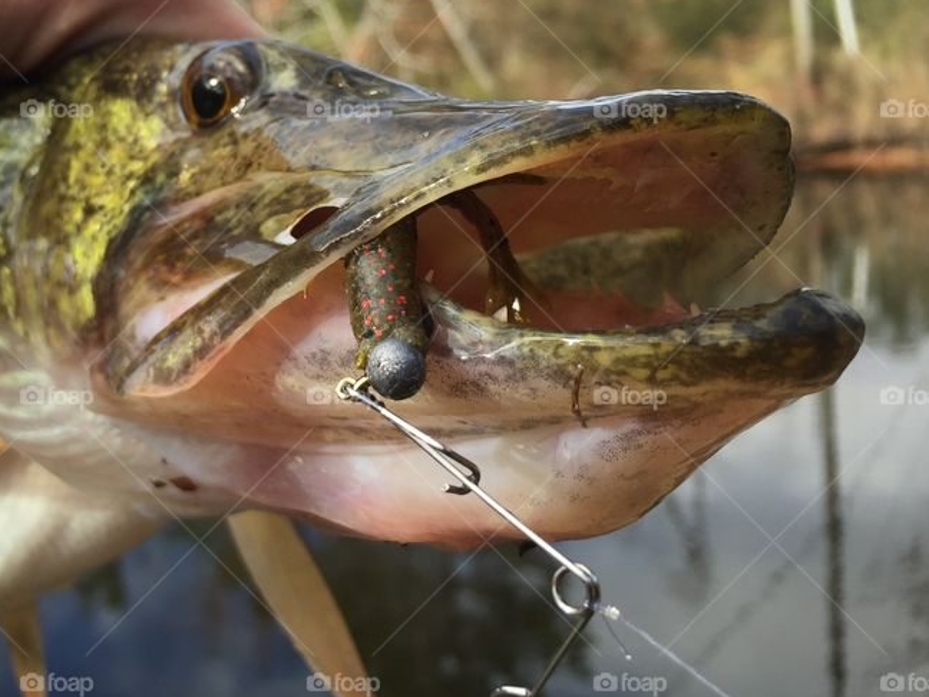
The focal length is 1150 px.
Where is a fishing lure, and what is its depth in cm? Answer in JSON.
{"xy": [403, 303], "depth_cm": 15.8}
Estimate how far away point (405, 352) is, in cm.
15.3
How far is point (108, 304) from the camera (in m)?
0.202
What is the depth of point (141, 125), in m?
0.223
